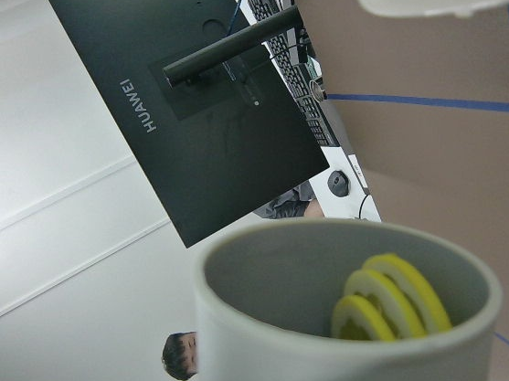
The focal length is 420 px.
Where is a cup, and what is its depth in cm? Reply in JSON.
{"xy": [269, 282], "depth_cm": 15.0}
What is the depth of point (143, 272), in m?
2.60
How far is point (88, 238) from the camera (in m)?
2.46
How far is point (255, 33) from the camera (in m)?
0.74
